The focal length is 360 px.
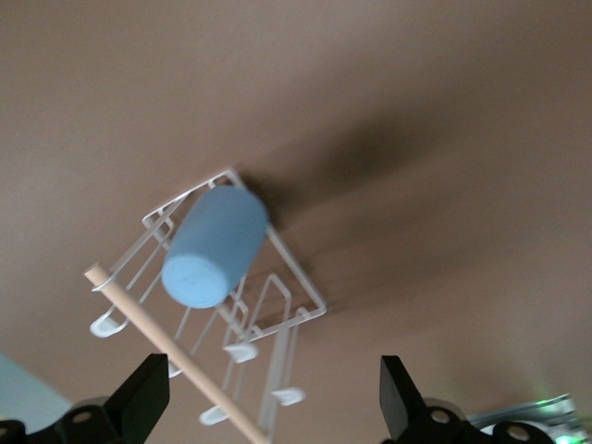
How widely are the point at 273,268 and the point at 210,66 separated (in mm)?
241

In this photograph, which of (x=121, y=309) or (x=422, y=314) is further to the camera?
(x=422, y=314)

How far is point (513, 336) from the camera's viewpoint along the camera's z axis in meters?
0.47

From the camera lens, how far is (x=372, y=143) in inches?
14.09

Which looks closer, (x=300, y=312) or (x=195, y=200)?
(x=195, y=200)

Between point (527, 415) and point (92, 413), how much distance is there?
0.66 metres

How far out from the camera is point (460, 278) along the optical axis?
16.95 inches

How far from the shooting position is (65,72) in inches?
13.85

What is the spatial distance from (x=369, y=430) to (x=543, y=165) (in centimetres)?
50.3

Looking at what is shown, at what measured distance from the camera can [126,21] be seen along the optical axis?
323mm

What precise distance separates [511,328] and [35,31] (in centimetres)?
62.5

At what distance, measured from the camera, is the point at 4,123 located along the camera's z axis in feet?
1.27

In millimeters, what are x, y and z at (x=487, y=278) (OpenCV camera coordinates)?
(226, 63, 426)

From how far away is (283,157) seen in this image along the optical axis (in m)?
0.38

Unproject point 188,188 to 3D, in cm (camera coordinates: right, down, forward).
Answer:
(-12.5, -4.3, 40.5)

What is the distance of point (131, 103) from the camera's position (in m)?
0.36

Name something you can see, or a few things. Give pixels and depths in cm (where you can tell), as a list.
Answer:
- light-blue cup (215, 247): 28.5 cm
- white wire rack (321, 305)
- pale dowel (166, 347)

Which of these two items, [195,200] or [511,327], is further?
[511,327]
